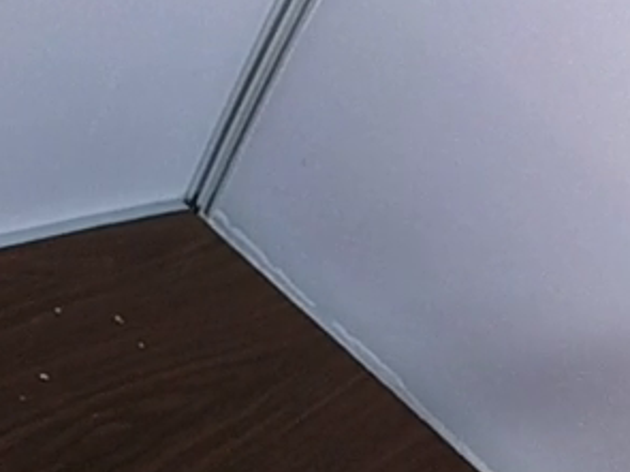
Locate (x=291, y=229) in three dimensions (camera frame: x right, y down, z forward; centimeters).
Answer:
(-2.8, -0.8, 86.8)

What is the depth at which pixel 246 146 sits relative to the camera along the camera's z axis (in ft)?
2.92

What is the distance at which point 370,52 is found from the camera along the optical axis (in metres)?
0.78

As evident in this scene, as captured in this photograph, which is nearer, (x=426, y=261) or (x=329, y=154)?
(x=426, y=261)

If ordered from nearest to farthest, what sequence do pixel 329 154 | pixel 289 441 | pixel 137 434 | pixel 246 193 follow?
1. pixel 137 434
2. pixel 289 441
3. pixel 329 154
4. pixel 246 193

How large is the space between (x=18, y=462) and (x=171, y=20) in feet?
1.47

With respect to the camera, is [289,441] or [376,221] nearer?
[289,441]

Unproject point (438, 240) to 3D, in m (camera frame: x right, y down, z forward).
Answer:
(0.132, 0.003, 0.762)

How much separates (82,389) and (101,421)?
0.04 metres

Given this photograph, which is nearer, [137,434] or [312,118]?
[137,434]

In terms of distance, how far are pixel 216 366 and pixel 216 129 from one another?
0.33m

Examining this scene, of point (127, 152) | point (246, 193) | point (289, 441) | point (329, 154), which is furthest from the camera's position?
point (246, 193)

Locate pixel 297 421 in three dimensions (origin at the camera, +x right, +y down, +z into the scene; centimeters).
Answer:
(-1.6, 16.9, 64.1)

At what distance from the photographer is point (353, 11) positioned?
0.79 metres

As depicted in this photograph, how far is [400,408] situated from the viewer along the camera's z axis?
0.73 metres

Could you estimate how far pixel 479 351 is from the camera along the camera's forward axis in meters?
0.75

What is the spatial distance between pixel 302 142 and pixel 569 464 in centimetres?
47.2

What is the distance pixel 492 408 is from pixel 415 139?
301mm

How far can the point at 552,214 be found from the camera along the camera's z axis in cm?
68.9

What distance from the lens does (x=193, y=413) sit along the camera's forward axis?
0.59 meters

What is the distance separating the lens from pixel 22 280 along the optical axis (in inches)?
24.78

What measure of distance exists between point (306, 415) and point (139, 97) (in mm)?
367

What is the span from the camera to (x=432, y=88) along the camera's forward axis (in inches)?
29.35
